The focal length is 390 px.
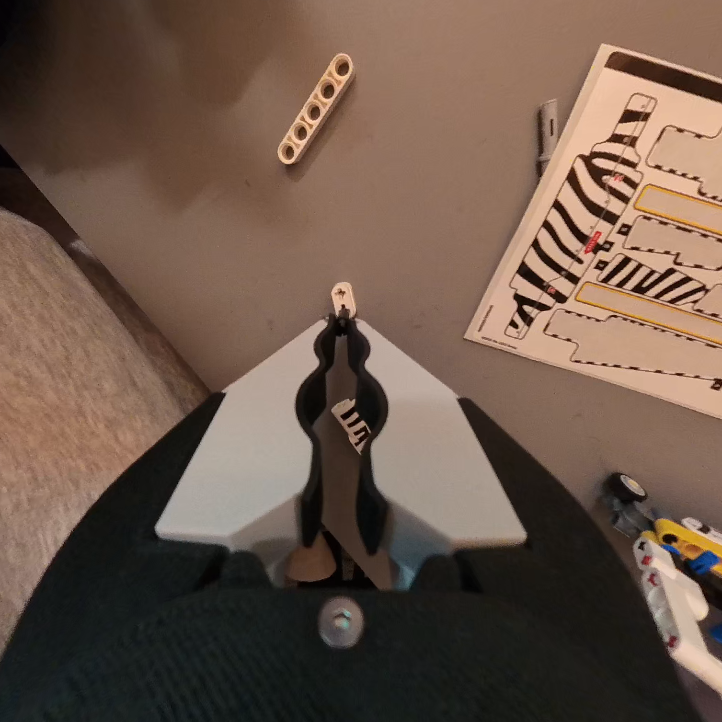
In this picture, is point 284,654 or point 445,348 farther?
point 445,348

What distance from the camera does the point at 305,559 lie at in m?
0.287

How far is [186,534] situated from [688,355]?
0.194 metres

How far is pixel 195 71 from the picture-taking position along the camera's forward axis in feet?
0.450

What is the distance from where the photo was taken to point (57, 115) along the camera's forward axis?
14.9 centimetres

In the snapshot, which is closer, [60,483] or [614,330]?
[60,483]

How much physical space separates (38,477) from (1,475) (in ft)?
0.036

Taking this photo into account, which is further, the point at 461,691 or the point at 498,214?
the point at 498,214

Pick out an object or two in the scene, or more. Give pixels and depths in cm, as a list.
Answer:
- small white lego link (340, 296): 16.9 cm
- five-hole white beam (316, 116): 13.9 cm
- zebra-striped sticker sheet (649, 240): 14.4 cm
- grey table (406, 19): 12.5 cm

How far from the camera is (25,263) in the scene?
0.150m

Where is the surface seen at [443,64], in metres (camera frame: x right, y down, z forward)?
(0.028, -0.100, 0.130)

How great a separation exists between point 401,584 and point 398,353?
0.642 ft

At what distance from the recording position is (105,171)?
157 millimetres

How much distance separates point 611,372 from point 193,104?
0.201 metres

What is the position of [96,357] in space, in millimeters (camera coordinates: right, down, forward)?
(-113, -2, 159)

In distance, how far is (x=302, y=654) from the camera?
47 millimetres

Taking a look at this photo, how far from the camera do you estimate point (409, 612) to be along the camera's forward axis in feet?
0.170

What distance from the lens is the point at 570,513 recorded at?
0.070 metres
